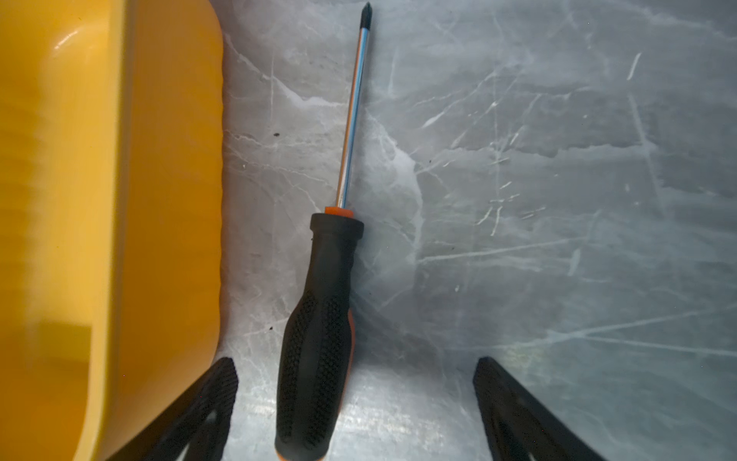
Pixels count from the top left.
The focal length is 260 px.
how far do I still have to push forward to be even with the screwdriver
9 millimeters
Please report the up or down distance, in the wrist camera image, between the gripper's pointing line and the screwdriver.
up 3 millimeters
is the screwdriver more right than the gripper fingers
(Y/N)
N
